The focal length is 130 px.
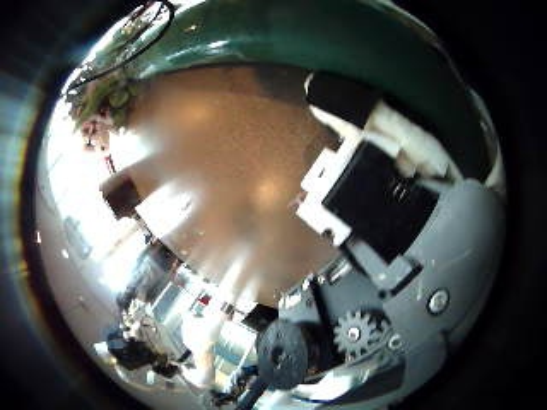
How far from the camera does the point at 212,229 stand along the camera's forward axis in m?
0.143

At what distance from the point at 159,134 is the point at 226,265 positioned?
0.215 m

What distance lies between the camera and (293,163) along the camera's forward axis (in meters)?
0.064

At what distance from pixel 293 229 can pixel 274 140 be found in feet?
0.200

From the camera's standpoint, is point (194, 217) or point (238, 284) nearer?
point (194, 217)

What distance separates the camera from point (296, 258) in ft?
0.368

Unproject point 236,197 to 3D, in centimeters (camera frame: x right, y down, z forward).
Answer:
(-2.4, -0.3, 9.5)

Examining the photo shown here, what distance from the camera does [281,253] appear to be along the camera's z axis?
0.117 meters

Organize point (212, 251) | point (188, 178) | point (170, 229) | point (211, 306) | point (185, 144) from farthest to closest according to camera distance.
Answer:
point (211, 306), point (170, 229), point (212, 251), point (188, 178), point (185, 144)

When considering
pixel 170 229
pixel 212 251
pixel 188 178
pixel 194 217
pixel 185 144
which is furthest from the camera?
pixel 170 229

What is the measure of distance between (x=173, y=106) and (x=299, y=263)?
0.173 meters

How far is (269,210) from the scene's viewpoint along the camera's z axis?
0.296 feet

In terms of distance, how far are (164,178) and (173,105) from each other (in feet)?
0.301

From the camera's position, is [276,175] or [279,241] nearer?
[276,175]

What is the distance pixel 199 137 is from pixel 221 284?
457 mm

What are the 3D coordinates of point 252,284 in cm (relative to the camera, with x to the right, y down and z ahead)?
(-3.3, 16.0, 22.3)

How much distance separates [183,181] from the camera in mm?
113

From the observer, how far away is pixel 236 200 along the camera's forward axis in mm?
97

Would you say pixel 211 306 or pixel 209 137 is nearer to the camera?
pixel 209 137

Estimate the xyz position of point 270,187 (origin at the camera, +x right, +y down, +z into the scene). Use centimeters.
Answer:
(0.1, -0.9, 7.8)

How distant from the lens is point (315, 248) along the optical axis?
95 mm

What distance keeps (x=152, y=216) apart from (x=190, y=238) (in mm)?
177

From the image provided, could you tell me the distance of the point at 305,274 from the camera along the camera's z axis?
0.409 ft
